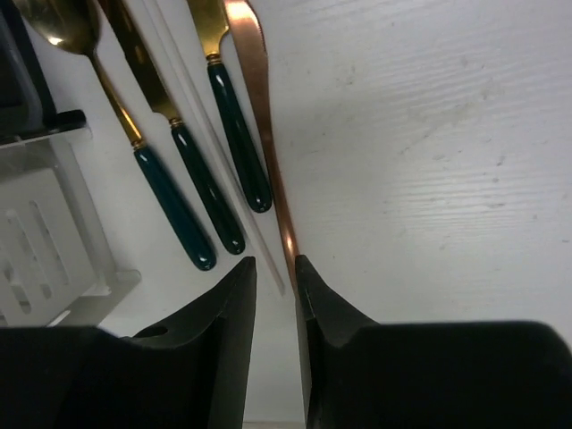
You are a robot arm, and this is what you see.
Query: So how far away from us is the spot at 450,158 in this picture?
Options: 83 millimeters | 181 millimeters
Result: 181 millimeters
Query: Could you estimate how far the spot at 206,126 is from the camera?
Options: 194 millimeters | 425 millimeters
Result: 194 millimeters
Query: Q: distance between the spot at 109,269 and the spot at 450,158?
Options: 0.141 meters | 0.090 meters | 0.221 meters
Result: 0.221 meters
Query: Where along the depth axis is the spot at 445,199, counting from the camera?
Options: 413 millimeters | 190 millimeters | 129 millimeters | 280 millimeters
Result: 190 millimeters
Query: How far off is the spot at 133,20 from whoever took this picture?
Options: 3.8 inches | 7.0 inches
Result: 7.0 inches
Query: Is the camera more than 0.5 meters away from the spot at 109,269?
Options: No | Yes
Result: No
